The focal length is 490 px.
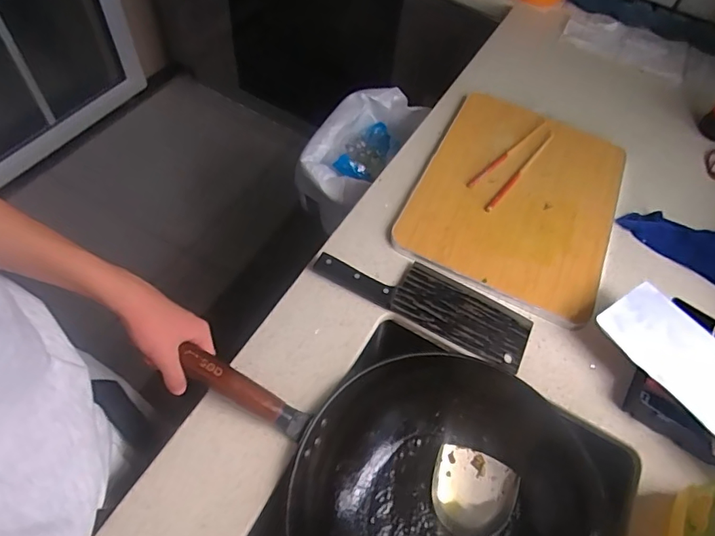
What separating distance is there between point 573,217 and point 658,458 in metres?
0.353

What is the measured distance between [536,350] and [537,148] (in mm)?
378

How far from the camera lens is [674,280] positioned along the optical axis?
2.361ft

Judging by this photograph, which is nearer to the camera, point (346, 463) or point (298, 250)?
point (346, 463)

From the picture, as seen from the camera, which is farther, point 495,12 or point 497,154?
point 495,12

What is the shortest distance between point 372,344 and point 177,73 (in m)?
1.666

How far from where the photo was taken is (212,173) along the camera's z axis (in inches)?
77.83

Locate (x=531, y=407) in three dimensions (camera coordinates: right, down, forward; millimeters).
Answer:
(221, 176, 606)

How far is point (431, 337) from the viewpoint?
62.9cm

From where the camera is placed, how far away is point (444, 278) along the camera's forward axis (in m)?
0.669

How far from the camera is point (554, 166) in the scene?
2.636ft

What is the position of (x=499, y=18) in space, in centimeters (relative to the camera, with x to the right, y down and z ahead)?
(33.9, -59.3, 114.0)

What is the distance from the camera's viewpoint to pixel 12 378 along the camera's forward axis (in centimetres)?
33.9

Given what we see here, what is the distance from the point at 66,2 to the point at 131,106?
1.328 feet

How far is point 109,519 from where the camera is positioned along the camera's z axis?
481mm

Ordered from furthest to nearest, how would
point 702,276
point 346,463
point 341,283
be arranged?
point 702,276 > point 341,283 > point 346,463

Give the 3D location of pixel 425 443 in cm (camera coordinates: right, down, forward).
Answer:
(9.0, 22.8, 62.9)

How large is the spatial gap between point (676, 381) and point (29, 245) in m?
0.686

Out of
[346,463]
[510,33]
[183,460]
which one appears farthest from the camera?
[510,33]

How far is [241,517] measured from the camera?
495 mm

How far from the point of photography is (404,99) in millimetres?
970

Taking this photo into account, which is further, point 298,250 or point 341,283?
point 298,250

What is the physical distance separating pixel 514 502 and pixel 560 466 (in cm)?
7.3
